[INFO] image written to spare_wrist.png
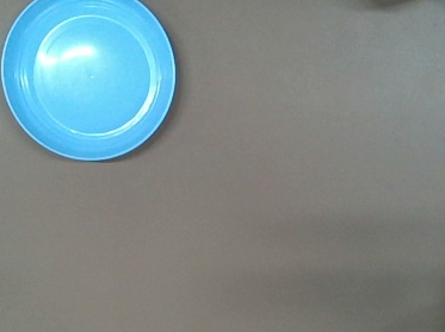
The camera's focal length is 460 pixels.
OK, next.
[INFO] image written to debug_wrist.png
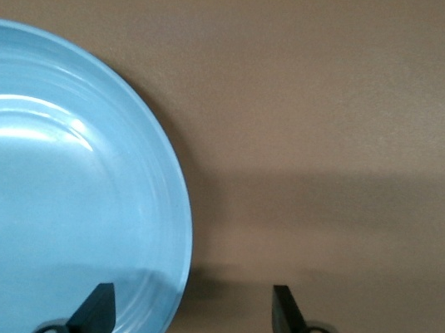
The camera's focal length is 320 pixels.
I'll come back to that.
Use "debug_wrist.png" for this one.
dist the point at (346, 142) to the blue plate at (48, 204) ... 0.163 m
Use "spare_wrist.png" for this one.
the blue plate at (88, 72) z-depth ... 0.539 m
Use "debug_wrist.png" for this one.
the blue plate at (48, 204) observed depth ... 0.167 m
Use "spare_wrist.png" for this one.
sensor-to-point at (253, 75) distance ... 0.568 m
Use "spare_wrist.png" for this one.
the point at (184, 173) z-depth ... 0.571 m
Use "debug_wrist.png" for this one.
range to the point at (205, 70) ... 0.172 m
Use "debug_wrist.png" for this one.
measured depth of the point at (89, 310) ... 0.123 m
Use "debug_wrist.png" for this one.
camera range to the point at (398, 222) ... 0.181 m
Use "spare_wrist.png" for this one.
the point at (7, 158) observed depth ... 0.546 m
